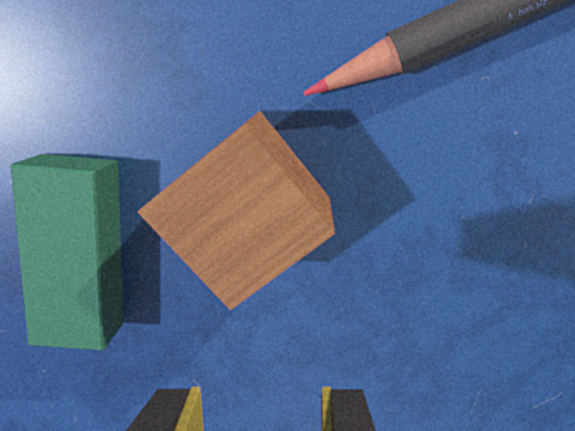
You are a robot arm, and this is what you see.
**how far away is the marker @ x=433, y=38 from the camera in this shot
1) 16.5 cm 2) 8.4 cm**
1

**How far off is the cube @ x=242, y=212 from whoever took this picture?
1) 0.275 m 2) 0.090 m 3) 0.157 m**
3

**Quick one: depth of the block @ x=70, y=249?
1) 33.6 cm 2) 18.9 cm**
2

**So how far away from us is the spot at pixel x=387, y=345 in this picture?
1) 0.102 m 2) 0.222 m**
2

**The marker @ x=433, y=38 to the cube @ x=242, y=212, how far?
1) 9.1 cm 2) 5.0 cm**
1

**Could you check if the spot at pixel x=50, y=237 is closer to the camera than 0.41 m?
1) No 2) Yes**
2

